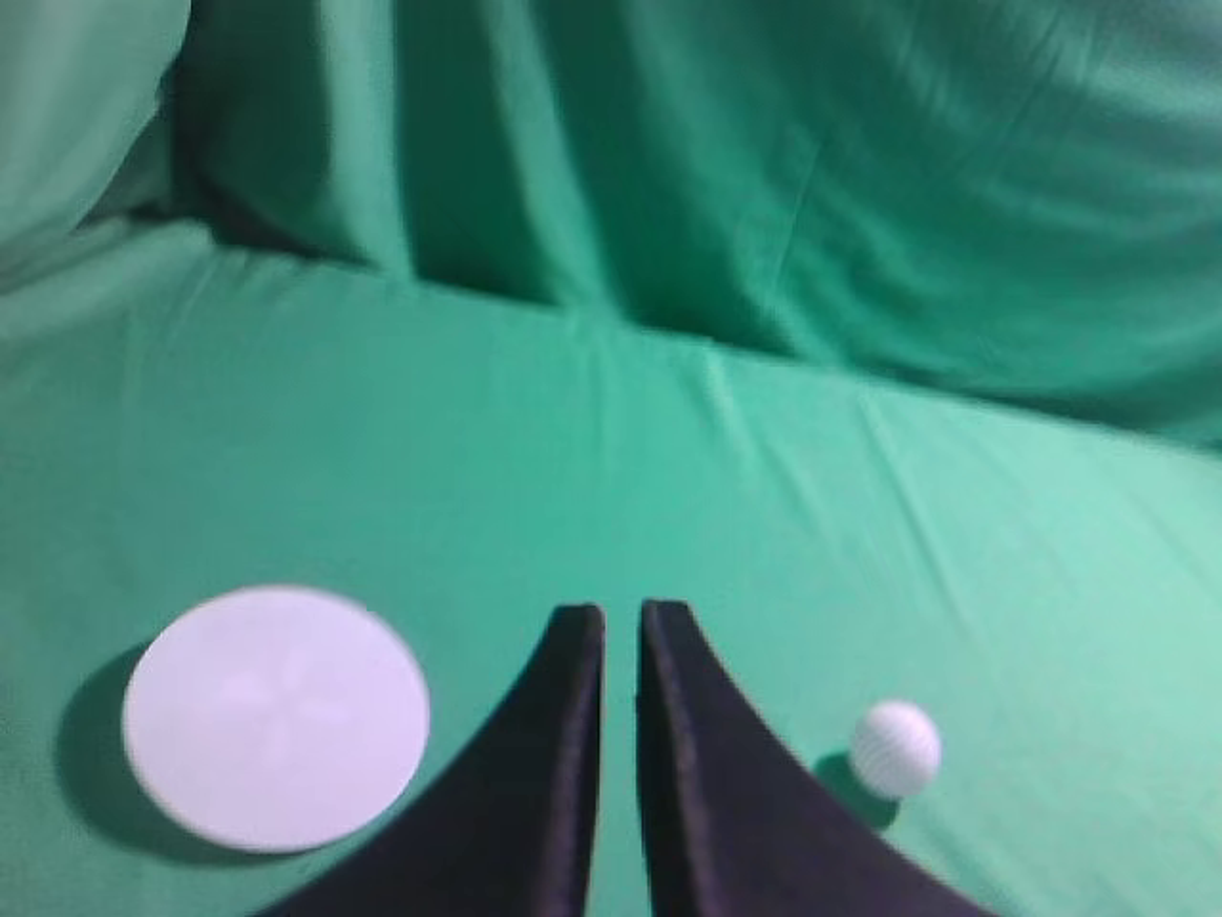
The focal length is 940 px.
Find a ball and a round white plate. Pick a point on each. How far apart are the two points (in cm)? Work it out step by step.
Ball: pixel (898, 744), depth ≈ 41.9 cm
Round white plate: pixel (277, 705), depth ≈ 38.5 cm
Offset across the image ≈ 26.5 cm
Depth offset = 41.9 - 38.5 = 3.4 cm
Straight-line distance = sqrt(offset across the image^2 + depth offset^2) = sqrt(26.5^2 + 3.4^2) = 26.7 cm
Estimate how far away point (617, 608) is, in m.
0.495
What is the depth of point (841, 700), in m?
0.483
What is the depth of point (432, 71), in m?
0.654
